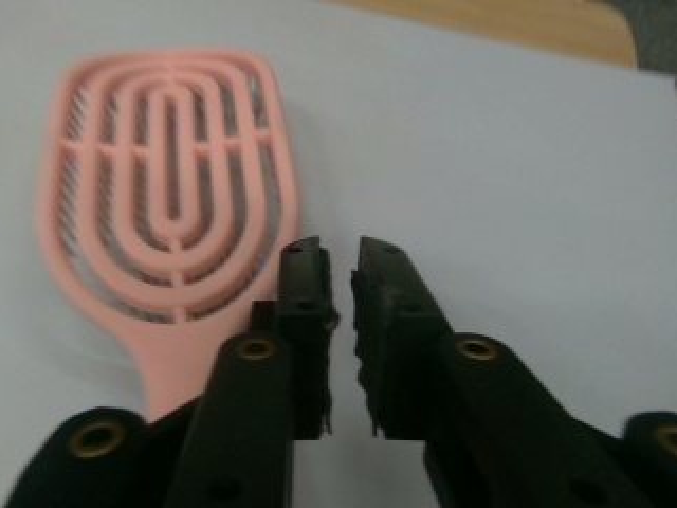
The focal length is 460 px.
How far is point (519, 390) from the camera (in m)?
0.06
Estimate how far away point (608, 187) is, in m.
0.19
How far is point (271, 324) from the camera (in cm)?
8.7
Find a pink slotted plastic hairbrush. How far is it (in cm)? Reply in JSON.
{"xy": [168, 219], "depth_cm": 13.2}
